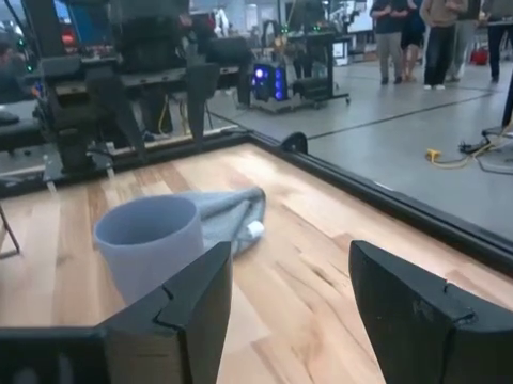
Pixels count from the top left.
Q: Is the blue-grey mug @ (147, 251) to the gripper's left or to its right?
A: left
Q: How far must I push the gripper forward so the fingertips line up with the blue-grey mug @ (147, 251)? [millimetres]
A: 134 mm
